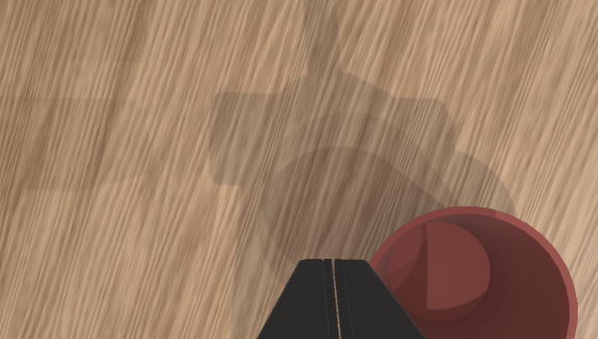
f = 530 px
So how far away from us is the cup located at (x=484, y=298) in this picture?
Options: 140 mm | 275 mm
275 mm
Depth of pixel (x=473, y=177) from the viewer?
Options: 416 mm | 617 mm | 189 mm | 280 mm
280 mm
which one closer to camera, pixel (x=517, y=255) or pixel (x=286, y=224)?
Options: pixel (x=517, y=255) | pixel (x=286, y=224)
pixel (x=517, y=255)
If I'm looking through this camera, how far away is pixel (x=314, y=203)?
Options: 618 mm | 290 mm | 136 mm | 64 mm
290 mm
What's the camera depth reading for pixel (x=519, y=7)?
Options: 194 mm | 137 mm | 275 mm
275 mm
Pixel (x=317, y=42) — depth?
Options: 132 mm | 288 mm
288 mm
